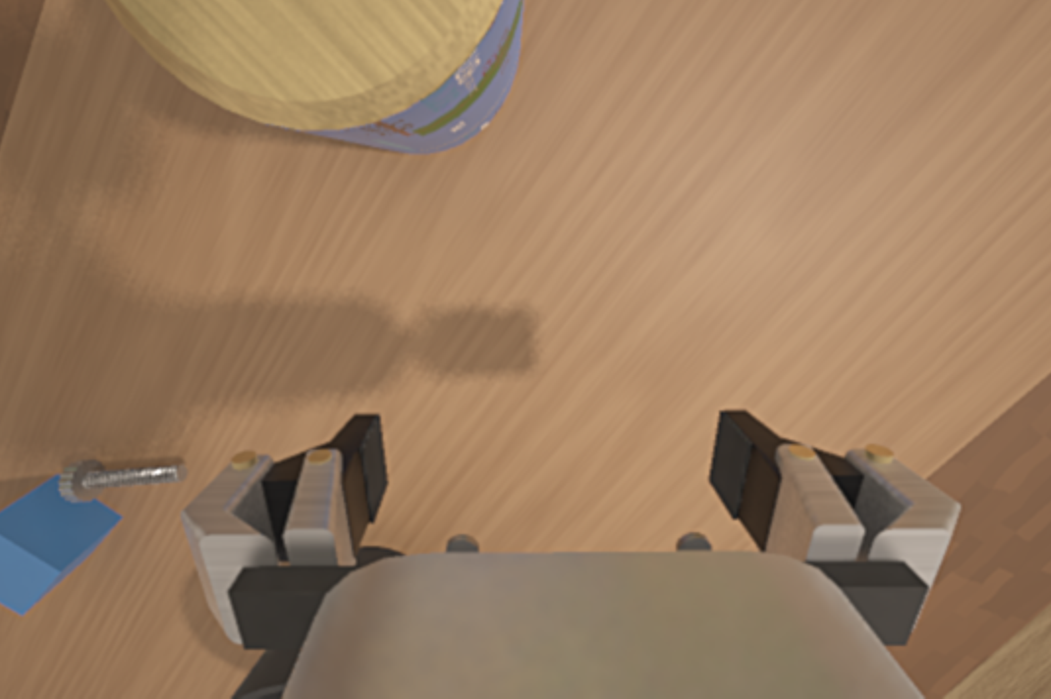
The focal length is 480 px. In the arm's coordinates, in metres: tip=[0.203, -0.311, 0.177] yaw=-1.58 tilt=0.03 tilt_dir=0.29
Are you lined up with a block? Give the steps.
Block: pixel (32, 546)
Spot straight below the gripper: (532, 333)
Error right in the picture ≈ -0.216 m
Error up in the picture ≈ -0.084 m
Picture right, in the arm's axes = (cos(yaw), sin(yaw)) = (cos(-1.58), sin(-1.58)) = (-0.009, -1.000)
Picture up, in the arm's axes = (-sin(yaw), cos(yaw)) = (1.000, -0.009)
Move = error right × picture right + error up × picture up = -0.216 × (-0.009, -1.000) + (-0.084) × (1.000, -0.009) = (-0.082, 0.217) m
Target = tip + move = (0.203, -0.311) + (-0.082, 0.217) = (0.121, -0.094) m
Distance to move = √((-0.082)² + 0.217²) = 0.232 m
Lined up (within 0.02 m)? 0.232 ≥ 0.02, so no
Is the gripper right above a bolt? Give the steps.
Bolt: pixel (95, 476)
Spot straight below the gripper: (532, 333)
Error right in the picture ≈ -0.200 m
Error up in the picture ≈ -0.063 m
Picture right, in the arm's axes = (cos(yaw), sin(yaw)) = (cos(-1.58), sin(-1.58)) = (-0.009, -1.000)
Picture up, in the arm's axes = (-sin(yaw), cos(yaw)) = (1.000, -0.009)
Move = error right × picture right + error up × picture up = -0.200 × (-0.009, -1.000) + (-0.063) × (1.000, -0.009) = (-0.061, 0.201) m
Target = tip + move = (0.203, -0.311) + (-0.061, 0.201) = (0.142, -0.110) m
Distance to move = √((-0.061)² + 0.201²) = 0.210 m
Lined up (within 0.02 m)? 0.210 ≥ 0.02, so no
